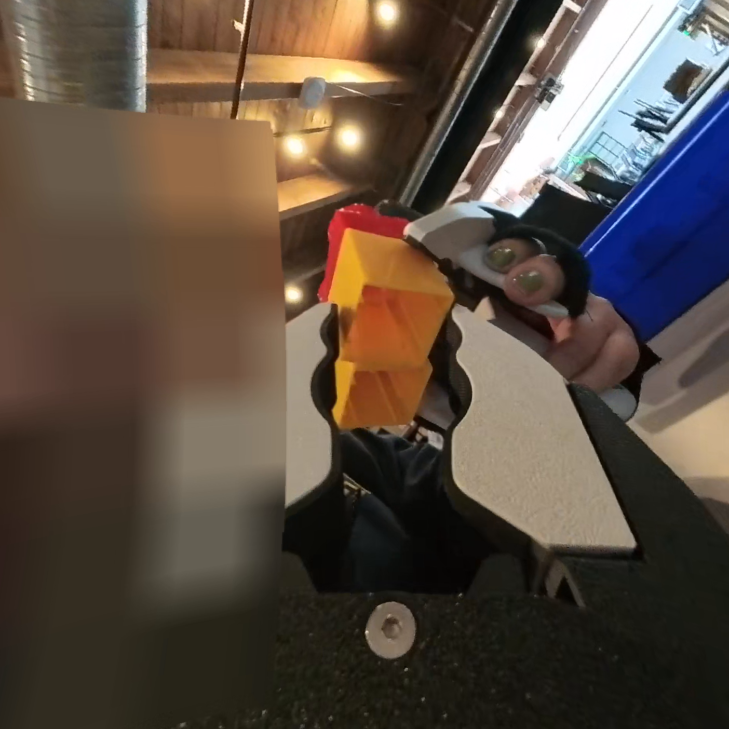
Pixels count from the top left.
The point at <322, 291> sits 18 cm from the camera.
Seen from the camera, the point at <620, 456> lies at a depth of 7 cm.
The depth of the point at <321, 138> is 436 cm.
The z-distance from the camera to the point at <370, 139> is 477 cm.
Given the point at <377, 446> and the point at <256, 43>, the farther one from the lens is the point at <256, 43>.
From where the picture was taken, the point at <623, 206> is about 50 cm away.
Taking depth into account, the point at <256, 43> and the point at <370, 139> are 196 cm apart.
